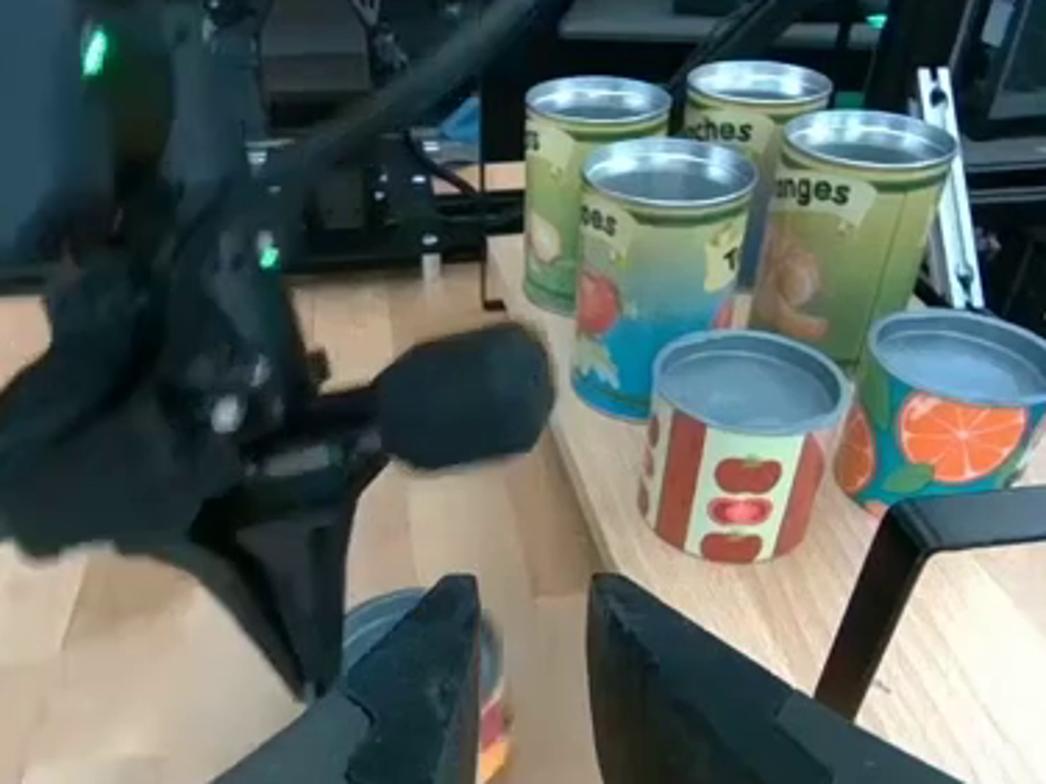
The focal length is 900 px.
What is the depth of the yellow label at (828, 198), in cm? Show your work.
True span ≈ 3.9 cm
Edge pixels: (774, 183), (868, 209)
Apparent span = √((868 - 774)² + (209 - 183)²) = 98 px
Distance from the camera = focal length · true span / apparent span = 900 · 3.9 / 98 = 35.8 cm
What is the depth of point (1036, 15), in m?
2.846
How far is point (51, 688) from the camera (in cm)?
33.6
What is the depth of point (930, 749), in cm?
25.6
